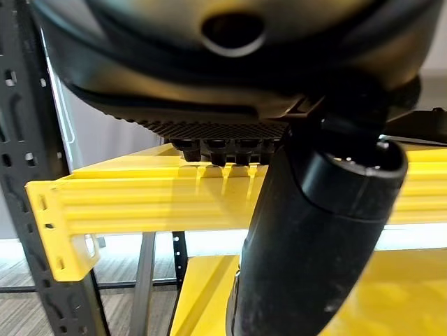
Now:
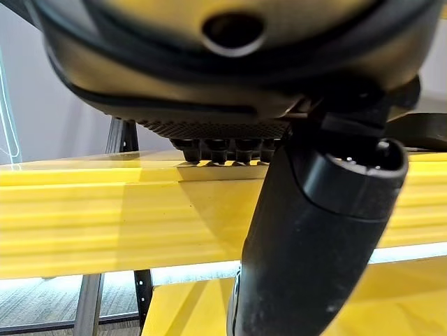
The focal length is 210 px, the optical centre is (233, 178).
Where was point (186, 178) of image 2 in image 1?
[231, 176]
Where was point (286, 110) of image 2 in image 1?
on the gripper
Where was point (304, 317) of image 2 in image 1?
on the gripper
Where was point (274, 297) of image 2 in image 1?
on the gripper
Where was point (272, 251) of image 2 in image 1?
on the gripper
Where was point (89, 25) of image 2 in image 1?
on the gripper
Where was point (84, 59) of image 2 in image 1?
on the gripper
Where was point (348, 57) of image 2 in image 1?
on the gripper
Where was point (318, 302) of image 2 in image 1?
on the gripper
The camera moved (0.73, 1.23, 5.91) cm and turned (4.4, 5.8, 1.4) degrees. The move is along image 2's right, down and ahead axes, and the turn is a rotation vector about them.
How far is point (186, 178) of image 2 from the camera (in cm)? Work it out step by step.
Same point in image 1: (231, 176)
Lens distortion: small
Corrected for the turn = (231, 176) rotated by (-4.4, -5.8, -1.4) degrees = (210, 193)
Shift in x = 210 − 186 = 24 px
Pixels from centre = 210 − 233 = -23 px
Depth = (focal length × move right − pixels from centre × move ahead) ÷ shift = (210 × 0.73 − (-23) × 5.91) ÷ 24 = (153.3 − (-135.93)) ÷ 24 = 289.23 ÷ 24 = 12.1 cm
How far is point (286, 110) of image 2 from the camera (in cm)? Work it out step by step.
Same point in image 1: it moves with the camera, so can't triangulate
Estimated depth ≈ 6.0 cm
